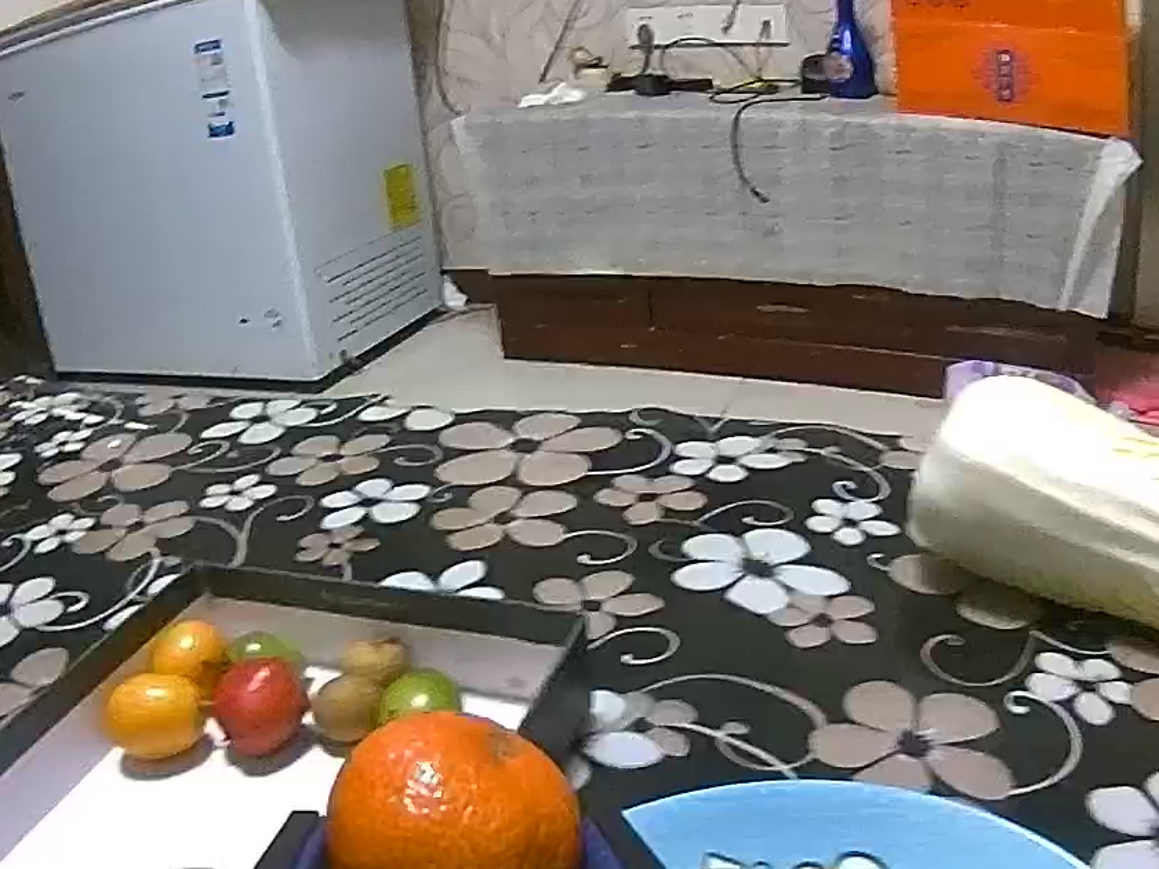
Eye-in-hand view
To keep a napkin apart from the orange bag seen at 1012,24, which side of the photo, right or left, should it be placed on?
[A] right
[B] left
[B] left
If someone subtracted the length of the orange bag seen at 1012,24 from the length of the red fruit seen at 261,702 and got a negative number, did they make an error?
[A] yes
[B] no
[B] no
